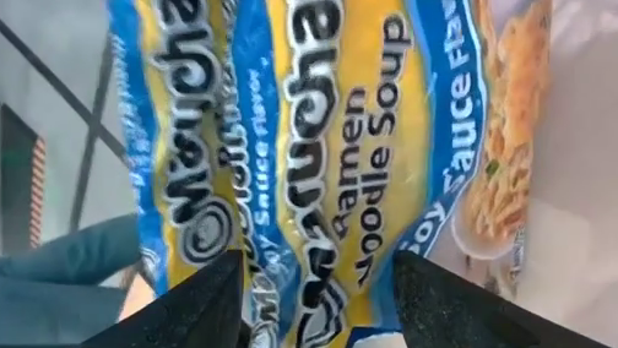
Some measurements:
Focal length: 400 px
- the camera and point [113, 118] more than 80 centimetres apart? Answer yes or no.
= Yes.
- the camera and point [68, 152] more than 300 centimetres apart? Answer yes or no.
= No.
- the camera and point [576, 58] more than 30 centimetres apart? Answer yes or no.
= No.
- the camera and point [413, 10] more than 5.1 centimetres apart? Answer yes or no.
= Yes.
